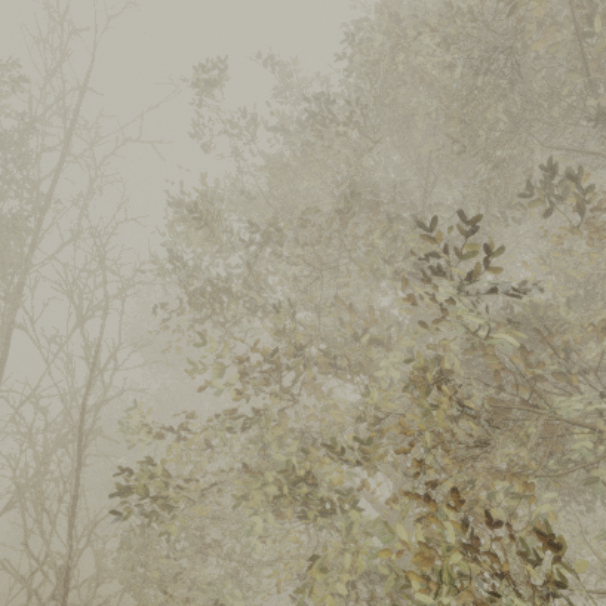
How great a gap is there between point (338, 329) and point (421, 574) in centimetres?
538

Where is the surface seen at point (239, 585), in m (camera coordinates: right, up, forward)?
(-1.43, -6.38, 10.03)

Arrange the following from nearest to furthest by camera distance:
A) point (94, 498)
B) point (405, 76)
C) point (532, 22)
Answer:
point (532, 22) < point (405, 76) < point (94, 498)

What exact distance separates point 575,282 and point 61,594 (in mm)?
9735

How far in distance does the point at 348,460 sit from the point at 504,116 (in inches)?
200

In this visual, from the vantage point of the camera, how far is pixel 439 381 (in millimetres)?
4086

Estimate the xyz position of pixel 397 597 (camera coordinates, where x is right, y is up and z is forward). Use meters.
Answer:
(1.51, -4.71, 7.02)

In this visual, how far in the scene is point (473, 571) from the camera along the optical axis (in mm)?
3665

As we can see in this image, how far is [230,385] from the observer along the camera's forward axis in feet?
19.0

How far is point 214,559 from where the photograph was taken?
21.9m

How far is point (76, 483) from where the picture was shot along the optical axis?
7.51 metres

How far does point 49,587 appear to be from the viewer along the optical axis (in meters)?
14.7

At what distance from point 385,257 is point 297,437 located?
3.58m

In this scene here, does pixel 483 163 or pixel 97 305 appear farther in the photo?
pixel 97 305

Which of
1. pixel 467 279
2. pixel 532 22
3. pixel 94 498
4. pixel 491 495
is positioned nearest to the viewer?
pixel 467 279

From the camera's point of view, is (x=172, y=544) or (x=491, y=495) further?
(x=172, y=544)

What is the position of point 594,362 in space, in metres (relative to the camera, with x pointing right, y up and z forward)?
(3.94, -0.83, 6.21)

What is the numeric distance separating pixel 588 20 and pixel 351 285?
463cm

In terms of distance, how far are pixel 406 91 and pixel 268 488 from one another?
22.2 feet

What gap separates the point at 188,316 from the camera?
2188 cm

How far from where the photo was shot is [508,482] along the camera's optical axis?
16.2 feet

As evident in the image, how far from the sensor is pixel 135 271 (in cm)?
923
